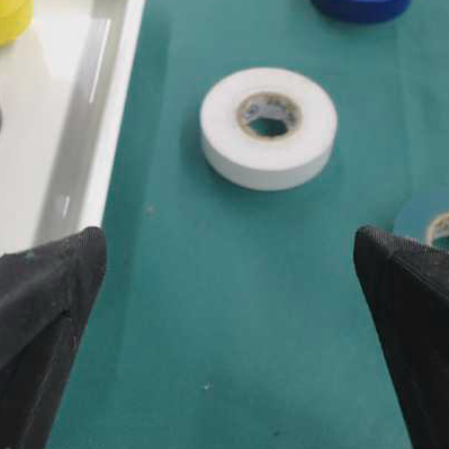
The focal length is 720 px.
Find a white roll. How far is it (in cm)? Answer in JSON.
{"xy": [252, 160], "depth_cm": 38.2}
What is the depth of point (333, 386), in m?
0.33
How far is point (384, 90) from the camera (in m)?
0.44
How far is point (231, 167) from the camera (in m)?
0.39
